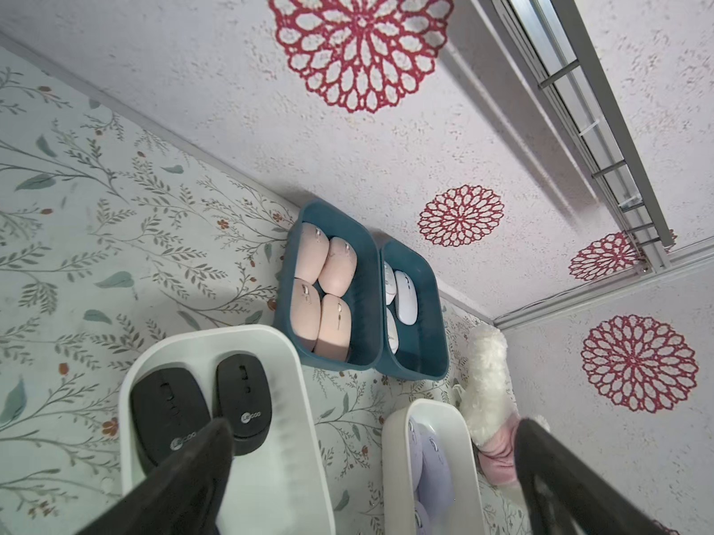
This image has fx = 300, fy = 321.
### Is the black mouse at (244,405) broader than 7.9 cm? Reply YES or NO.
NO

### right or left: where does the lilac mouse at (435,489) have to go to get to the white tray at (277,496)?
Left

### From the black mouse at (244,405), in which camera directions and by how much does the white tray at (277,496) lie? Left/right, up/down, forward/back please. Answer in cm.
Right: 3 cm, down: 10 cm, forward: 1 cm

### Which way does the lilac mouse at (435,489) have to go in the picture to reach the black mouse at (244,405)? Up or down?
Up

